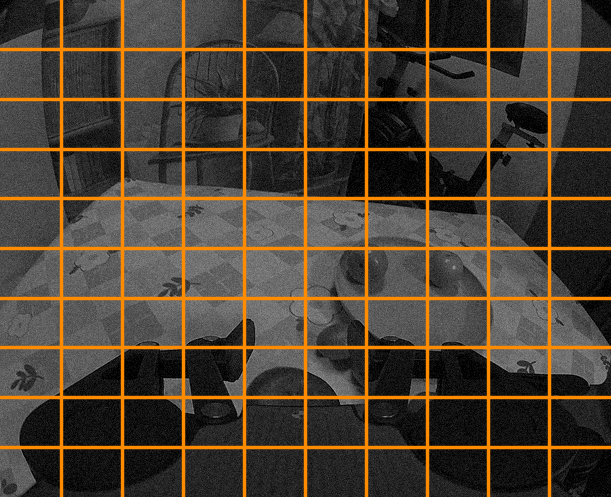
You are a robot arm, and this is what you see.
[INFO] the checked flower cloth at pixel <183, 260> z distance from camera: 332 millimeters
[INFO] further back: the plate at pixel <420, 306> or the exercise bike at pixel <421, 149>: the exercise bike
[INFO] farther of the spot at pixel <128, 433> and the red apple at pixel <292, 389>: the red apple at pixel <292, 389>
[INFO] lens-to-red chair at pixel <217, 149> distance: 839 millimeters
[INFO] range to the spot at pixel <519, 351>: 255 millimeters
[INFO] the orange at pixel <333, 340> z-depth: 231 millimeters
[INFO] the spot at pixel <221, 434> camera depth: 50 millimeters
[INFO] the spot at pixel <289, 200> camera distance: 490 millimeters
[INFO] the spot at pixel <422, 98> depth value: 1283 millimeters
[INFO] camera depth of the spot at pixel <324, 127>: 1101 millimeters
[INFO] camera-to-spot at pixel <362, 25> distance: 888 millimeters
